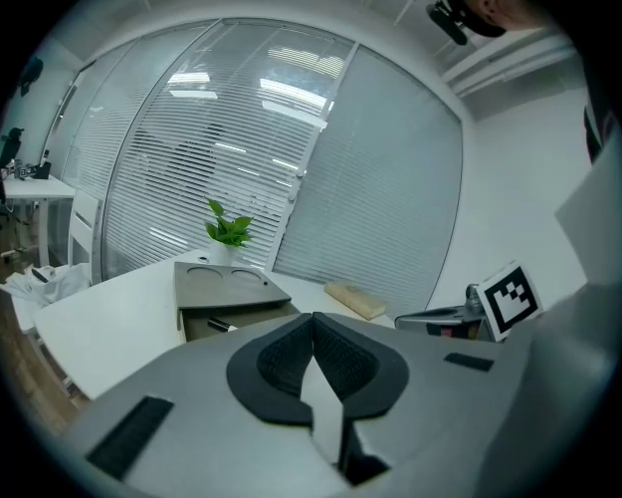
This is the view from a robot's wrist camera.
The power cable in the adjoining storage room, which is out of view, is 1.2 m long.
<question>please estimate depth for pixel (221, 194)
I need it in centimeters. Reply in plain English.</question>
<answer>56.3 centimeters or so.</answer>
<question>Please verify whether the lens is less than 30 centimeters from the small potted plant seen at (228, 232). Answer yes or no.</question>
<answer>No.</answer>
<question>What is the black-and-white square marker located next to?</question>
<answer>The marker is next to a grey object at the right side of the table.</answer>
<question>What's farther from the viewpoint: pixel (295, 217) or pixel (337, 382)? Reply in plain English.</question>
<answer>I'd go with pixel (295, 217).</answer>
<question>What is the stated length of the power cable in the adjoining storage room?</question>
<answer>The power cable is stated to be 1.2 m long.</answer>
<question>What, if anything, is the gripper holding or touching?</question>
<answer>A white, blade-like object</answer>
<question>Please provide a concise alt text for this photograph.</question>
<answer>A fisheye view from a gripper shows a white table in an office with glass partitions and blinds.</answer>
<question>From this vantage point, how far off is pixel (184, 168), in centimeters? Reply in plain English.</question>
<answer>It's 50.8 centimeters away.</answer>
